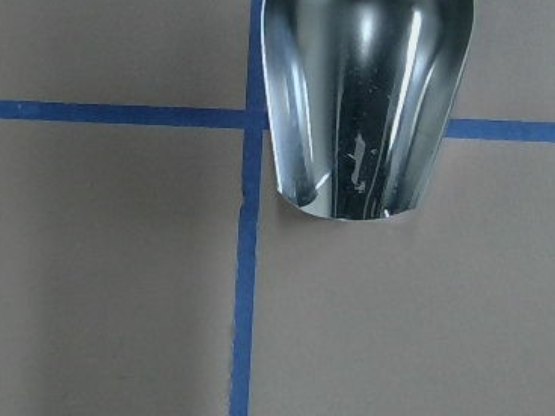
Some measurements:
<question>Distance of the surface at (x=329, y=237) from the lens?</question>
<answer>It's about 36.2 centimetres away.</answer>
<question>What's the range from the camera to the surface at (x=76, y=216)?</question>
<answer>Somewhere near 36.4 centimetres.</answer>
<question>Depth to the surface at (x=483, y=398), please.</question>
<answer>Looks like 36.4 centimetres.</answer>
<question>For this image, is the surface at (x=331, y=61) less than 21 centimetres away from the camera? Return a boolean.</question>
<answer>false</answer>
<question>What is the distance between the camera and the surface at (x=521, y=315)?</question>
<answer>Around 36.2 centimetres.</answer>
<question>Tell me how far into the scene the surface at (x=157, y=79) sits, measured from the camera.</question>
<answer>Estimated at 36.0 centimetres.</answer>
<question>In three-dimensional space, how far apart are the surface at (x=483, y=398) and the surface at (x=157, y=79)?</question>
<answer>About 23.2 centimetres apart.</answer>
